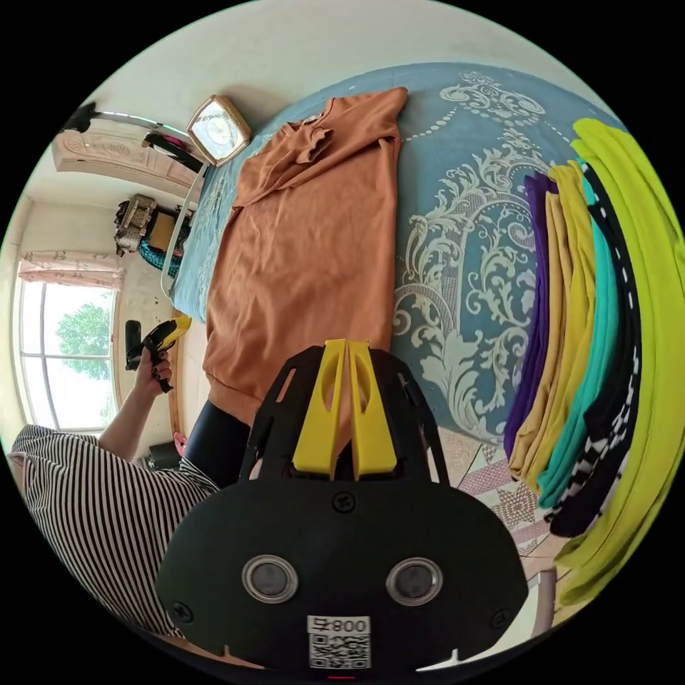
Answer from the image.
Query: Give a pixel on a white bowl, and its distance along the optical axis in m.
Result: White bowl not found.
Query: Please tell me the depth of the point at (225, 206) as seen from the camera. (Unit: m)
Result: 0.60m.
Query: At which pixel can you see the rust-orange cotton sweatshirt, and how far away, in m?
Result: (307, 250), 0.34m
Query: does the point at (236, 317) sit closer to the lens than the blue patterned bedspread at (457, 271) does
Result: No.
